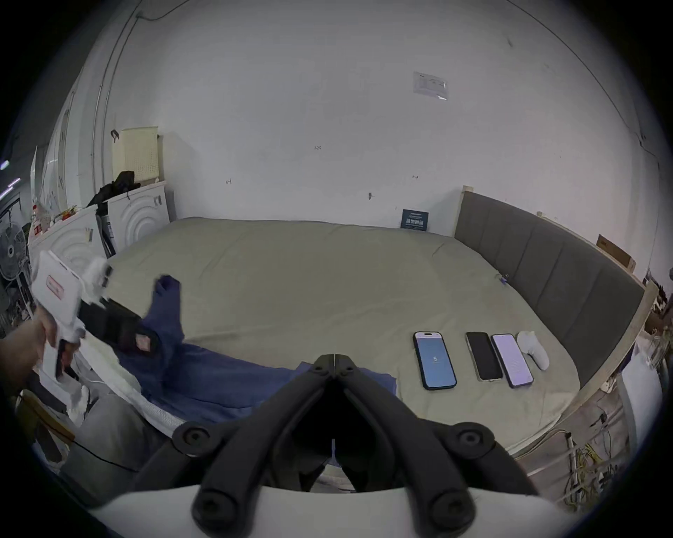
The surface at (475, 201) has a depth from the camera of 87.9 cm.
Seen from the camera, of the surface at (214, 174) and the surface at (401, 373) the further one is the surface at (214, 174).
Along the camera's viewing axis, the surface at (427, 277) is 64.4 cm out.
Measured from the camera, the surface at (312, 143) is 104.2 cm away.
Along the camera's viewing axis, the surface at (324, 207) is 122.4 cm out.
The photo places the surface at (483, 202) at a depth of 80.0 cm.
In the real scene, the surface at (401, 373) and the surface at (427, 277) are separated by 39.5 cm, point to point.
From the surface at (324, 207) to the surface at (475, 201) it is 90.7 cm.
